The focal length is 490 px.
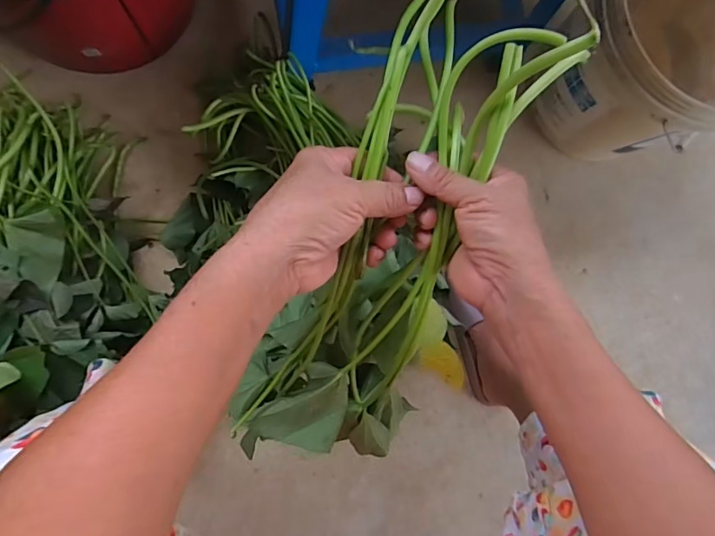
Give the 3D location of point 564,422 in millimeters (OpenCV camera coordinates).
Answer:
(116, 86, 272)

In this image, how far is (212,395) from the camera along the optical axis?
251mm

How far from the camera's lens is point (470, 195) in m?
0.286

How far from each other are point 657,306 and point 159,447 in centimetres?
79.0

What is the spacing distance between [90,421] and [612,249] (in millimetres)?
760

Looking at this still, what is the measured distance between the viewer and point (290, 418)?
39.4 centimetres

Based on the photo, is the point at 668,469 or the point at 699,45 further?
the point at 699,45

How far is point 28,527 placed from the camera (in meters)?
0.205

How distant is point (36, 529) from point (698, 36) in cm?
89.5

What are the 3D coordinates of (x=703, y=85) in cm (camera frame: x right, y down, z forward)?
(51.7, -27.3, 69.8)

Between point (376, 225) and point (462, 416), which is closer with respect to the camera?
point (376, 225)

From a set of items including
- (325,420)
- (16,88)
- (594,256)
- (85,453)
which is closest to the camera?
(85,453)

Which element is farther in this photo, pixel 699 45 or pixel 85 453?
pixel 699 45

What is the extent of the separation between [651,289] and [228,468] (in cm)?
69.8

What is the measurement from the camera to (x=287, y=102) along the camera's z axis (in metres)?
0.614

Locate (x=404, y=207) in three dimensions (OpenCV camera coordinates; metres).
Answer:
(0.030, -0.038, 0.302)

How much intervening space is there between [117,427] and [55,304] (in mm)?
434

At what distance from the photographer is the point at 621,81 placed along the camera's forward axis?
0.554 meters

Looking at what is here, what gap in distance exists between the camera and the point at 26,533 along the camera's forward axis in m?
0.204

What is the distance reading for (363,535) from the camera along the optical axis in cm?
70.9

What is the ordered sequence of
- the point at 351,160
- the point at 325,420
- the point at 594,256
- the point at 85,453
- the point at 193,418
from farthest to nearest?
the point at 594,256, the point at 325,420, the point at 351,160, the point at 193,418, the point at 85,453

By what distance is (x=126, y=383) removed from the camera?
0.231 metres

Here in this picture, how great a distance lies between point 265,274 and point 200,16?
62.5cm
